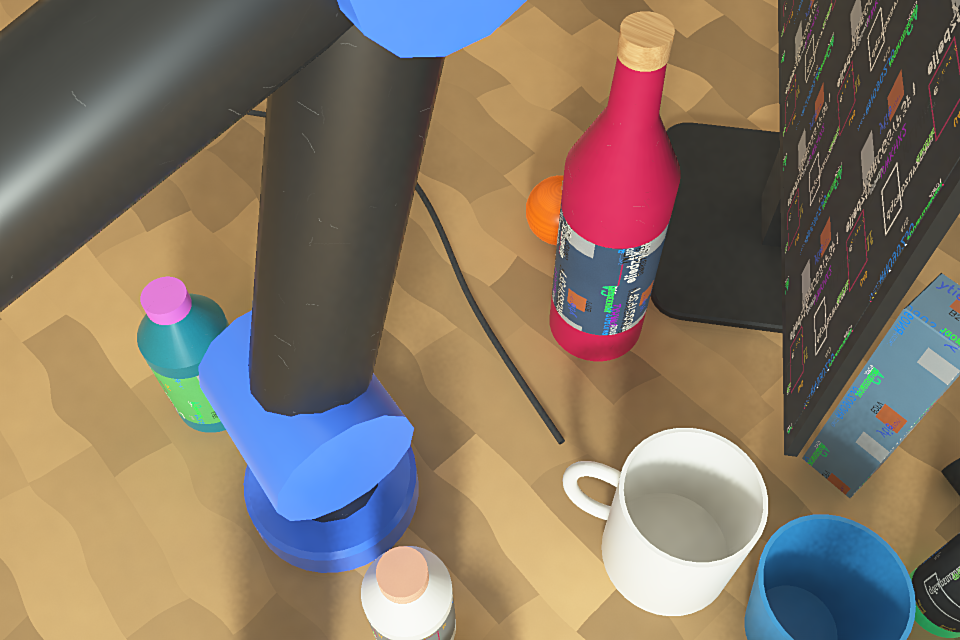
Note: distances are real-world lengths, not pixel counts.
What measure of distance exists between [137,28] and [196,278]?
516mm

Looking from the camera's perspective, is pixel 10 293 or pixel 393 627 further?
pixel 393 627

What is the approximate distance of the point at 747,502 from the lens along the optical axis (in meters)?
0.61

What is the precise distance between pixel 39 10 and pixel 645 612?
0.52m

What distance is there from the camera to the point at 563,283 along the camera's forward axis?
2.265 feet

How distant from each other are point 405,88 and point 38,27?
13.2 centimetres

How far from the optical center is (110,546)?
2.199ft

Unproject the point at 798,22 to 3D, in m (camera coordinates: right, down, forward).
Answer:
(0.245, -0.229, 0.719)

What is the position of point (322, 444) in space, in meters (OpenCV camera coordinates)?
(-0.086, 0.068, 0.511)

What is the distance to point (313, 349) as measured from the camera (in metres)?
0.48

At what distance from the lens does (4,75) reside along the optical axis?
0.991 feet

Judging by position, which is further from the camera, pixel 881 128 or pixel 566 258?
pixel 566 258

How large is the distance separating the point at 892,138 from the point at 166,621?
1.785ft

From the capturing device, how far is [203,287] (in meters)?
0.79

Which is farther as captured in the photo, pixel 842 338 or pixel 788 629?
pixel 788 629

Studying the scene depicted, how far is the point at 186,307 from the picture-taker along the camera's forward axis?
61.8 cm

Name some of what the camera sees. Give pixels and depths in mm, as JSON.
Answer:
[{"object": "monitor", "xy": [835, 192], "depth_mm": 547}]

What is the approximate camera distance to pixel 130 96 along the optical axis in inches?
12.06
